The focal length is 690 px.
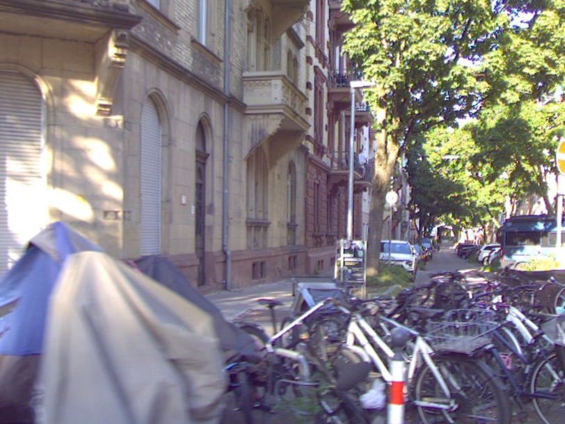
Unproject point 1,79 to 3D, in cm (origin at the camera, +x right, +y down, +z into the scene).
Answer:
(-442, -200, 1080)

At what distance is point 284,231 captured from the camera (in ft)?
76.1

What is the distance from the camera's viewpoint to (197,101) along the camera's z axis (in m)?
14.9

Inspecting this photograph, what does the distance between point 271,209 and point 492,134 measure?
2199cm

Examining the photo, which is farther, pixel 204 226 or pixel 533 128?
pixel 533 128

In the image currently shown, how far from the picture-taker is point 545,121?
35.8m

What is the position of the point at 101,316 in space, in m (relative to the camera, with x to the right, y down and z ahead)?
(-1.15, 0.64, 4.31)

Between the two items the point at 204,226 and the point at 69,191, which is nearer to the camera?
the point at 69,191

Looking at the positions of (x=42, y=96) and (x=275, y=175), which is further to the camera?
(x=275, y=175)

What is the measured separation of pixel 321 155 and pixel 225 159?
13336 mm

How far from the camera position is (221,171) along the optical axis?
16521mm

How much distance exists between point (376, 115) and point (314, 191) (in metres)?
7.49

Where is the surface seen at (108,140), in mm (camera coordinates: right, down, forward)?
(-2856, -1115, 11284)

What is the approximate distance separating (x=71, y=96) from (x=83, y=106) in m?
0.24

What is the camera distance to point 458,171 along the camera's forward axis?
248 ft

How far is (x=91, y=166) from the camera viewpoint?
439 inches

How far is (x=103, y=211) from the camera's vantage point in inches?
443

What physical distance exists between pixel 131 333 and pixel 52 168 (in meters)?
6.59

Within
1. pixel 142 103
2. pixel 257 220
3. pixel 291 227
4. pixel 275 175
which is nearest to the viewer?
pixel 142 103

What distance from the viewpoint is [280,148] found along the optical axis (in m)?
20.8

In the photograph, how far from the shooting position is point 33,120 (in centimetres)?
1104

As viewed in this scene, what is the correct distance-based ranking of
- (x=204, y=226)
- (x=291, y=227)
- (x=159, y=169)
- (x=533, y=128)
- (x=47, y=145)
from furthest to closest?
(x=533, y=128)
(x=291, y=227)
(x=204, y=226)
(x=159, y=169)
(x=47, y=145)

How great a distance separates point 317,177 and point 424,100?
33.5 feet
